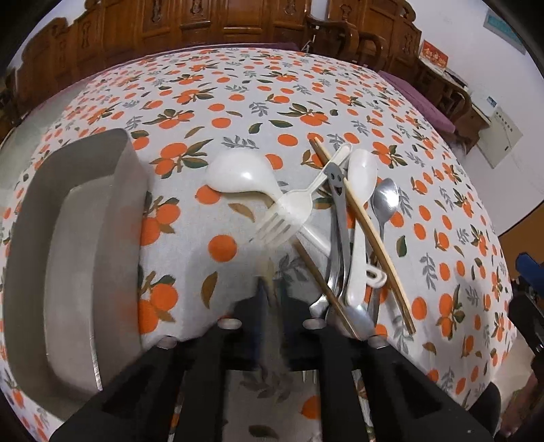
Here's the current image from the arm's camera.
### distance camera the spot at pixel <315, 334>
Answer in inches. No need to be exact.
It's about 3 inches away.

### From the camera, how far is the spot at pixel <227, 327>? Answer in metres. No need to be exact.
Looks like 0.08 metres.

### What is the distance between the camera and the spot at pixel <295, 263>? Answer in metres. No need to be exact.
Looks like 0.15 metres.

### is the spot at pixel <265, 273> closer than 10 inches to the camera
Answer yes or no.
yes

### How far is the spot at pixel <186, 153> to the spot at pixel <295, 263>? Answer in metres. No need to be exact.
About 0.15 metres, straight-line.

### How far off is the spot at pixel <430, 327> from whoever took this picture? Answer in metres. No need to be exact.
The spot at pixel <430, 327> sits about 0.13 metres away.

